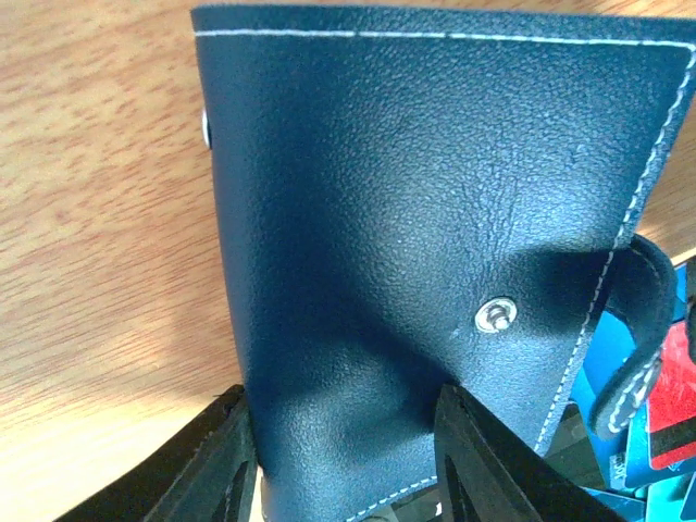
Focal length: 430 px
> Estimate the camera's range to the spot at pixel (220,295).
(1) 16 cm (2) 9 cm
2
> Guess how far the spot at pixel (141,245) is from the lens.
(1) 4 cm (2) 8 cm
2
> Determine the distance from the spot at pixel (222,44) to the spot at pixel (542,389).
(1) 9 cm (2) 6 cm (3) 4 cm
1
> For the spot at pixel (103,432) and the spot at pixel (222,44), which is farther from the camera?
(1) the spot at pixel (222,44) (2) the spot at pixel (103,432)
2
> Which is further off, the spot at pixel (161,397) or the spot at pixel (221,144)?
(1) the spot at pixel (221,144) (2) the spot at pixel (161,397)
2
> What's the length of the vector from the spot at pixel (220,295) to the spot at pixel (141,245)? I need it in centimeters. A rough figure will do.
2 cm.
